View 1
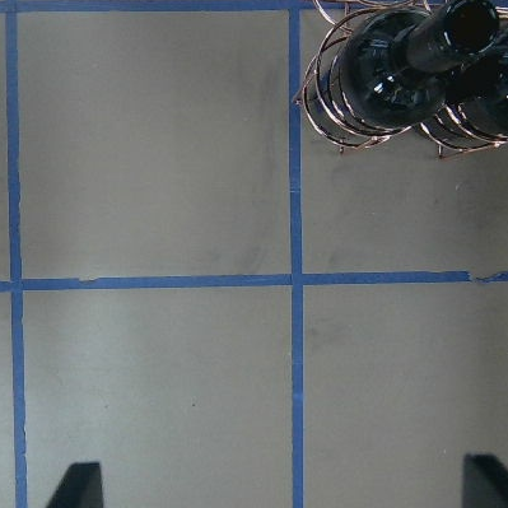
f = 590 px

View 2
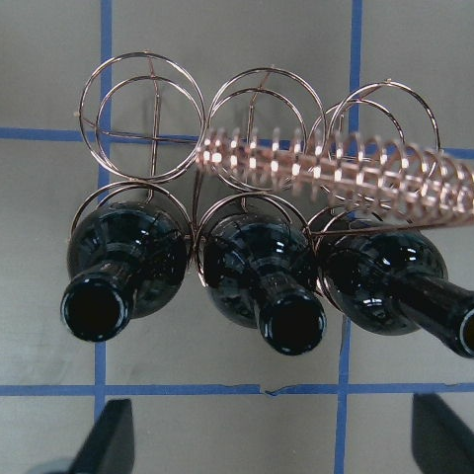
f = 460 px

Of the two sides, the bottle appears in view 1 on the right.
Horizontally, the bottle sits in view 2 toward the left.
